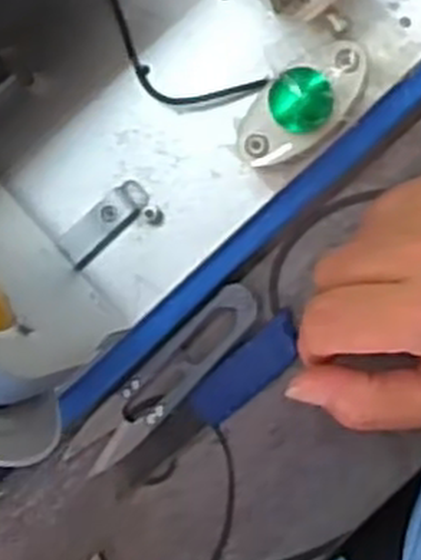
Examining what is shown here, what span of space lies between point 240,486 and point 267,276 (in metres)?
0.089

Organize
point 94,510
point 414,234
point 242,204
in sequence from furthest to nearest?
point 94,510
point 242,204
point 414,234

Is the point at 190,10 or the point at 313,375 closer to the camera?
the point at 313,375

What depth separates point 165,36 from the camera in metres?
0.384

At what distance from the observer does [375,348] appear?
32.6cm

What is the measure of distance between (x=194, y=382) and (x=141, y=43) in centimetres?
13.8

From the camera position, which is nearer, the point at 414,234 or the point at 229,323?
the point at 414,234

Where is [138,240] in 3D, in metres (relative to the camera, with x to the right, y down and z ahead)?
(-0.028, -0.016, 0.387)

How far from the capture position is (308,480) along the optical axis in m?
0.399

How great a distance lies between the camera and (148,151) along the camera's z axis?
0.387 m

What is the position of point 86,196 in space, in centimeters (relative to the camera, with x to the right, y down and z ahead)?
(-4.8, -3.3, 38.8)

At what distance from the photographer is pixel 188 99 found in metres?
0.385

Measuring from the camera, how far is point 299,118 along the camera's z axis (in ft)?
1.147

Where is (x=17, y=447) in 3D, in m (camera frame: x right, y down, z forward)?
(-0.052, 0.046, 0.271)

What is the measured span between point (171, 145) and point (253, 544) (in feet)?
0.554

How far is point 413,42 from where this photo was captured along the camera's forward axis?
14.42 inches

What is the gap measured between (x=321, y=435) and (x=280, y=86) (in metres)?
0.146

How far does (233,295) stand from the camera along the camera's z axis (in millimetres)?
394

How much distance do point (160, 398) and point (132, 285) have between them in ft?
0.182

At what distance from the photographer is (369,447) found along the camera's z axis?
15.49 inches

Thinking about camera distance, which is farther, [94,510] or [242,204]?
[94,510]

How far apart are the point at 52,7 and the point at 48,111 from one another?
0.040m

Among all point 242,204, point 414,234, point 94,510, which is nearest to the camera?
point 414,234
